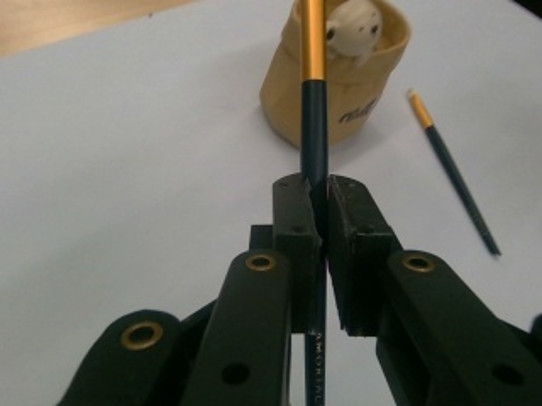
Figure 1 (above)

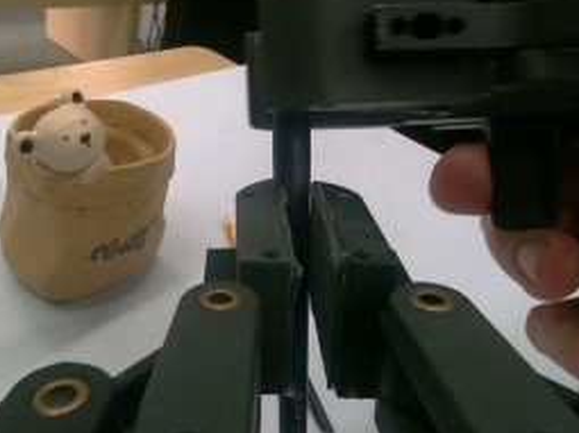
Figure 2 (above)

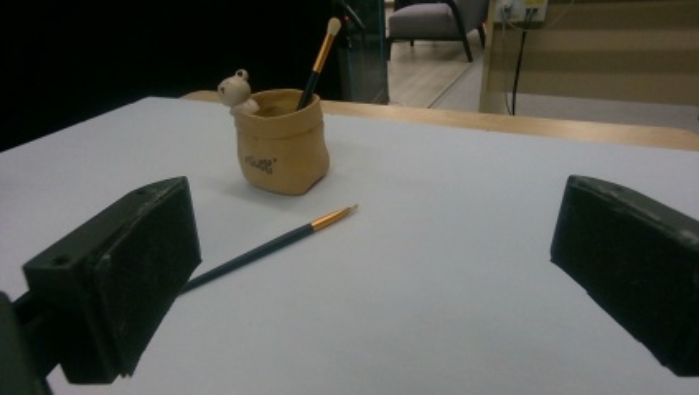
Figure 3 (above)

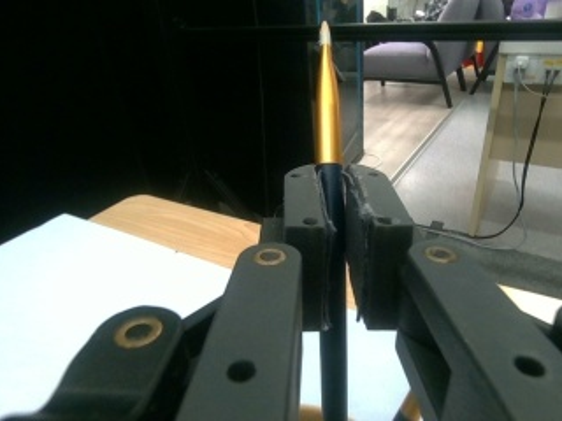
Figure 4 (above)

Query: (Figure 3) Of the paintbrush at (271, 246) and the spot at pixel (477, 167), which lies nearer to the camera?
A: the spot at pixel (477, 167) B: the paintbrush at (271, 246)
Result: B: the paintbrush at (271, 246)
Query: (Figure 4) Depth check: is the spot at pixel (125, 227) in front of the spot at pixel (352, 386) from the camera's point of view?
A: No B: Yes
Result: A: No
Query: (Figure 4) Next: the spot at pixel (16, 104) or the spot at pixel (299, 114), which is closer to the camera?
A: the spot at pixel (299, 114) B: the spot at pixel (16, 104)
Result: B: the spot at pixel (16, 104)
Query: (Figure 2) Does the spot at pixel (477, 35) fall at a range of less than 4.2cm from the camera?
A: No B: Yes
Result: A: No
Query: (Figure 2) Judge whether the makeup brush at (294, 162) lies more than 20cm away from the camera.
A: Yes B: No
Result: B: No
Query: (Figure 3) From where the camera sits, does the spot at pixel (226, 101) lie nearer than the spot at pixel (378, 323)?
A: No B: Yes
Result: A: No
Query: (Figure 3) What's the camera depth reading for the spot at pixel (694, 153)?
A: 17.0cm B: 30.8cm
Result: B: 30.8cm
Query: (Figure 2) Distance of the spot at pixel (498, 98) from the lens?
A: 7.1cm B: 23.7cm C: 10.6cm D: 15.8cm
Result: C: 10.6cm
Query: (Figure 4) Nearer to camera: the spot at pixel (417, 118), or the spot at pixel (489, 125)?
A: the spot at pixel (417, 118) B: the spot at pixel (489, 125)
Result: B: the spot at pixel (489, 125)
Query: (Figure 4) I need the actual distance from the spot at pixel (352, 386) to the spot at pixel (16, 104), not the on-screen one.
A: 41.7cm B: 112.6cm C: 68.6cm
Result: B: 112.6cm
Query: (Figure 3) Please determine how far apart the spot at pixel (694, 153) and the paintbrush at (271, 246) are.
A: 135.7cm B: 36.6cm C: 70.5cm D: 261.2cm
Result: B: 36.6cm
